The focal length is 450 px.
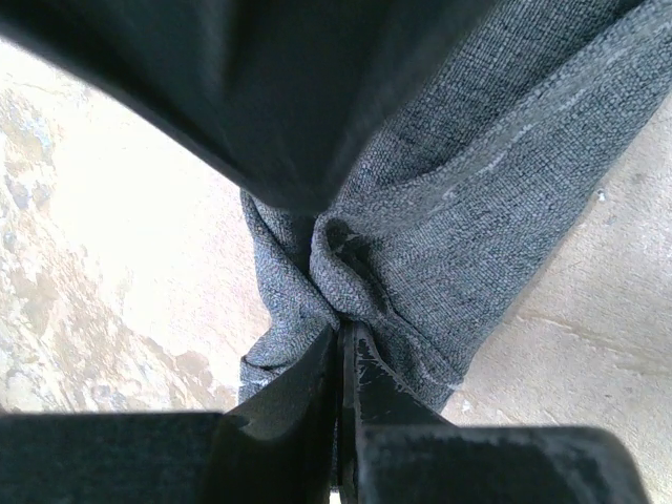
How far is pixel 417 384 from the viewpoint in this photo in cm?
14.0

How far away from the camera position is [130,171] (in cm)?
17.6

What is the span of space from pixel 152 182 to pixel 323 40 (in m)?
0.135

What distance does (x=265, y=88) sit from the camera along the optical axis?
2.43 inches

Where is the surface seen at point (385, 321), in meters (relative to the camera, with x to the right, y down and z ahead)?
(0.015, 0.021, 0.135)

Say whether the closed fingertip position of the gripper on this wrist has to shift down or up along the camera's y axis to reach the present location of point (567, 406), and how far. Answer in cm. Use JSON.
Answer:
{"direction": "down", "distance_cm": 2.5}

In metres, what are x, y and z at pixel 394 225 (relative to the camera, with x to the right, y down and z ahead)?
(0.017, -0.008, 0.129)

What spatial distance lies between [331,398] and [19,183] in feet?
0.592

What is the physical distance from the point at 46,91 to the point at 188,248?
3.10 inches

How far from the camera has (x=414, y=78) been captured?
0.202 feet

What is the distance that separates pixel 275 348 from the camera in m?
0.150

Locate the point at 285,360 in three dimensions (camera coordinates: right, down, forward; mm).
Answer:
(-17, 36, 151)

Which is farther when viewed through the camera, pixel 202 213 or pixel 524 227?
pixel 202 213

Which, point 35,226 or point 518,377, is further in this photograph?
point 35,226

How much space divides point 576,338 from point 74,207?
196mm

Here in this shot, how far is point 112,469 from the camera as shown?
33 millimetres

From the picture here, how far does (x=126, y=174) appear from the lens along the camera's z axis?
17.7cm

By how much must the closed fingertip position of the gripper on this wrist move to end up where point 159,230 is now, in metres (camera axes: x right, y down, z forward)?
(-0.072, -0.035, 0.032)

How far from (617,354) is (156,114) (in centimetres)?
13.9

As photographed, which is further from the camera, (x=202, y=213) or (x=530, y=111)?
(x=202, y=213)

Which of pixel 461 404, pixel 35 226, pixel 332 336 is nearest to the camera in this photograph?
pixel 332 336

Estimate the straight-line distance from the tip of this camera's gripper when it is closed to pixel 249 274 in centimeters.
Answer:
4.6

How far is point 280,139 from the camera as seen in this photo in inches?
2.78

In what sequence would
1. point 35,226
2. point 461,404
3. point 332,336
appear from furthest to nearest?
point 35,226 > point 461,404 > point 332,336

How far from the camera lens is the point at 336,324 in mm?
137

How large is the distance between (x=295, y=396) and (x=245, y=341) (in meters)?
0.100

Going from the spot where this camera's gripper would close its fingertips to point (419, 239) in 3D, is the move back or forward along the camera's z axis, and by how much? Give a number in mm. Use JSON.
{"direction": "back", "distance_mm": 18}
